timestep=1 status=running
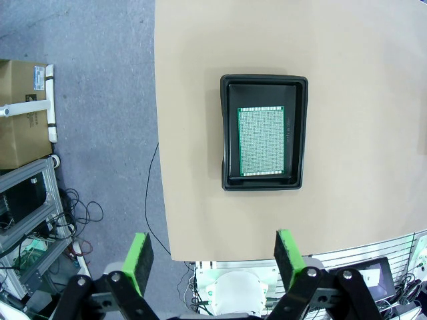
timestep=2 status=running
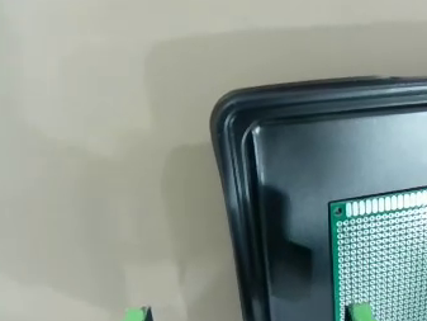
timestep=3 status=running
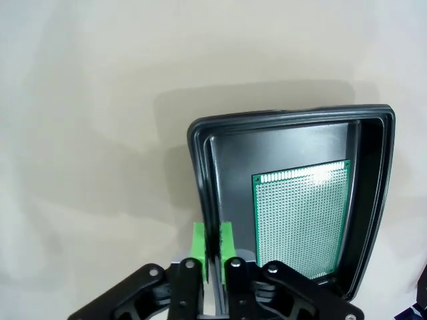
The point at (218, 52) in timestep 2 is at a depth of 14 centimeters.
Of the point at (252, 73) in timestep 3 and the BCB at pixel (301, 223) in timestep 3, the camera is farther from the BCB at pixel (301, 223) in timestep 3.
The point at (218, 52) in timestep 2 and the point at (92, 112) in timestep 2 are 5 centimeters apart.
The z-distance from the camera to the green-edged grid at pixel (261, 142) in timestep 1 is 41 centimeters.
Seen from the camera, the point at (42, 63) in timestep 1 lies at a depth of 110 centimeters.
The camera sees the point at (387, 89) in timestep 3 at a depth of 15 centimeters.
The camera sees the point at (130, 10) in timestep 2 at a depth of 14 centimeters.
